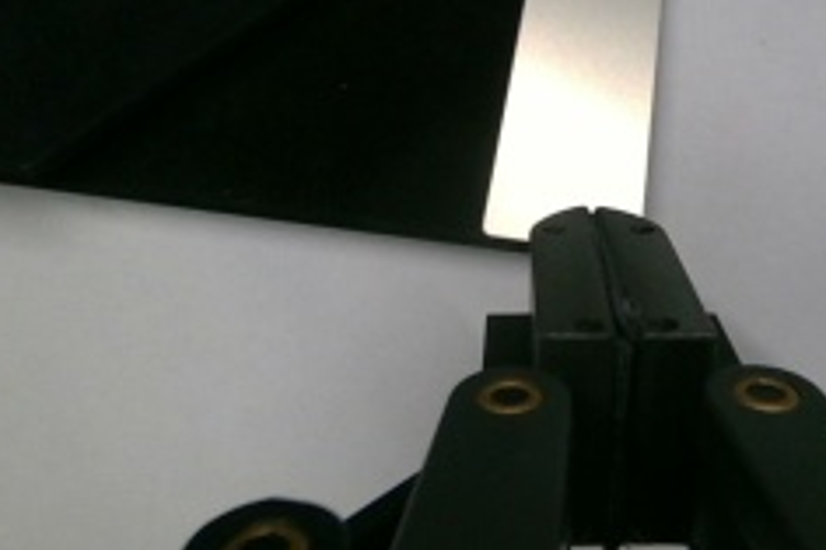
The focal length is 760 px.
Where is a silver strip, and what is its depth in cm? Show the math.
Location: (575, 117)
Endpoints: (528, 10), (656, 26)
Span in the image = √((656 - 528)² + (26 - 10)²) = 129 px
True span ≈ 2.8 cm
Distance = focal length × true span / span in the image = 760 × 2.8 / 129 = 16.5 cm
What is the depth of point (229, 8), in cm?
15.8
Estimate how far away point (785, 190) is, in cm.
14.7
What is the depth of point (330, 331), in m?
0.135
